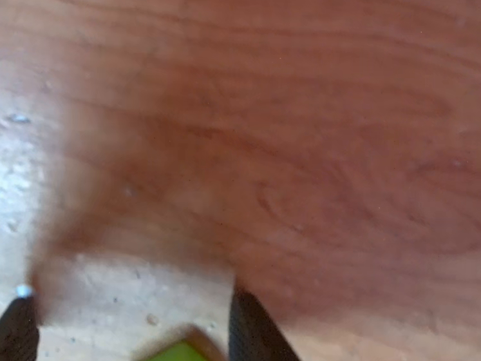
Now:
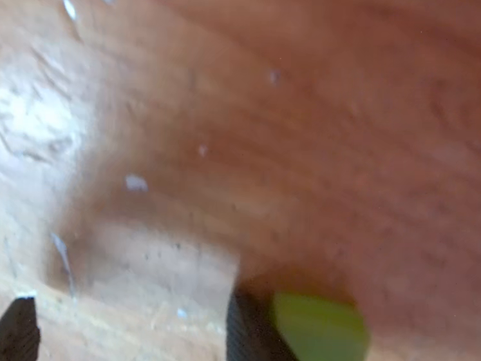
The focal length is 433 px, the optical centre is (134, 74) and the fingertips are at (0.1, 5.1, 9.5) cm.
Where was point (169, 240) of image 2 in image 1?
[64, 336]
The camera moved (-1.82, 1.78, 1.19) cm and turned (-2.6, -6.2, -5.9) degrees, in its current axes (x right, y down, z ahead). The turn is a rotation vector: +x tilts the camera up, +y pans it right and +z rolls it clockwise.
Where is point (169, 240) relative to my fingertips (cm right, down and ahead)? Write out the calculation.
Same point in image 1: (64, 336)
Lens distortion: small
Without the rotation = (64, 336) rotated by (2.6, 6.2, 5.9) degrees = (88, 301)
Parallax in x = 88 - 169 = -81 px
Pixels from centre = 88 - 134 = -46 px
Depth = (focal length * move right - pixels from centre * move ahead) / parallax = (433 * (-1.82) - (-46) * 1.19) / (-81) = (-788.06 - (-54.74)) / (-81) = -733.32 / (-81) = 9.1 cm
Right of the camera ~ 0.7 cm
Down from the camera ~ 3.2 cm
Offset = (right, down, depth) - fingertips = (0.7, 3.2, 9.1) - (0.1, 5.1, 9.5) = (0.6, -1.9, -0.4) cm
If I closed now, would that point be between the fingertips? no
